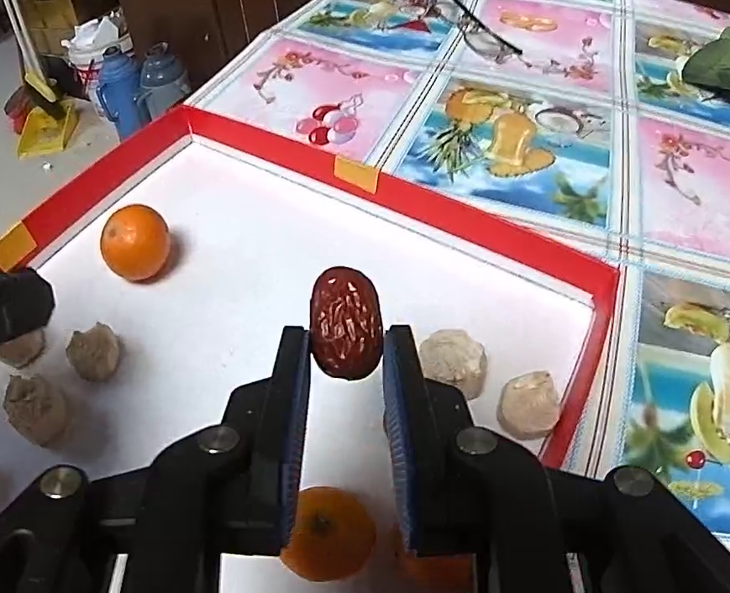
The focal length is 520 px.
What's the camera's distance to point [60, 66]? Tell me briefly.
Approximately 62.4 inches.
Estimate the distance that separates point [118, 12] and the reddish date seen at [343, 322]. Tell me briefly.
Around 69.8 inches, point to point.
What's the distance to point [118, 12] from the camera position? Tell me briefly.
Estimated at 54.7 inches.
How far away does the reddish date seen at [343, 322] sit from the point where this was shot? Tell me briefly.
4.7 inches from the camera.
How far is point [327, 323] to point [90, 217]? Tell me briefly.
Looks like 7.7 inches.
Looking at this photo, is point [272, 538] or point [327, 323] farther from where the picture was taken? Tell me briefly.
That's point [327, 323].
